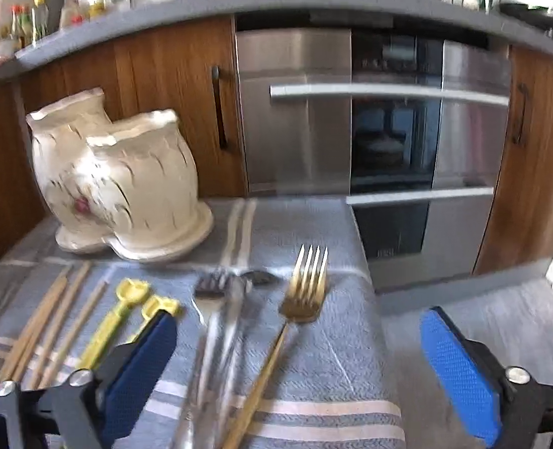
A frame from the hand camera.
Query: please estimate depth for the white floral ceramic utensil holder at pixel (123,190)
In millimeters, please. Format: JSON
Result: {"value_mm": 207}
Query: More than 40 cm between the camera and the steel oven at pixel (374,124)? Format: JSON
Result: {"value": true}
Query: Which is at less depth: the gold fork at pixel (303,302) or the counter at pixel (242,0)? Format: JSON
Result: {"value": "gold fork"}
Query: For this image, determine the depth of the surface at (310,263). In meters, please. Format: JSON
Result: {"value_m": 0.244}
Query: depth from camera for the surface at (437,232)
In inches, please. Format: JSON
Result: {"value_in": 26.5}
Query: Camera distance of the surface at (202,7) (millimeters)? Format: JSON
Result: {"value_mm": 398}
